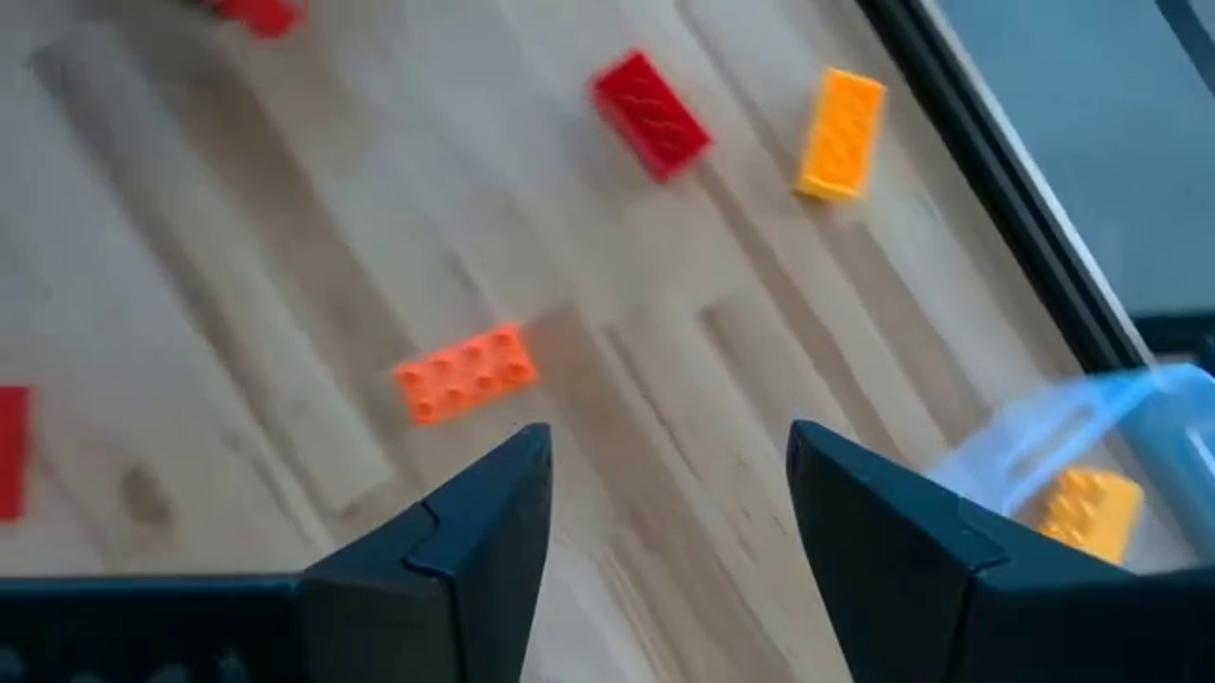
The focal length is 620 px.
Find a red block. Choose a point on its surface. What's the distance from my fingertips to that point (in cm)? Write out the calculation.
Where the fingertips would meet: at (678, 450), depth ≈ 10.9 cm
Red block: at (638, 105), depth ≈ 32.1 cm
Ahead = object depth − fingertip depth = 32.1 − 10.9 = 21.2 cm
Right of the fingertips ≈ 0.0 cm
Down from the fingertips ≈ -14.4 cm
Straight-line distance = √(ahead² + right² + down²) = √(21.2² + 0.0² + (-14.4)²) = 25.6 cm
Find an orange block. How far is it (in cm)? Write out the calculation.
Position in the image: (483, 369)
Edges: (405, 399), (524, 351)
Size in pixels = √((524 − 405)² + (399 − 351)²) = 128 px
Real size ≈ 6.3 cm
Depth = focal length × real size / size in pixels = 620 × 6.3 / 128 = 30.5 cm
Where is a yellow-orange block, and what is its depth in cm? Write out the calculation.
Position in the image: (845, 124)
Edges: (826, 197), (858, 76)
Size in pixels = √((858 − 826)² + (197 − 76)²) = 125 px
Real size ≈ 6.8 cm
Depth = focal length × real size / size in pixels = 620 × 6.8 / 125 = 33.7 cm
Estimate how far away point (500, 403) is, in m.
0.326
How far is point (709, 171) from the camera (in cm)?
34.5
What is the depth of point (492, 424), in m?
0.325
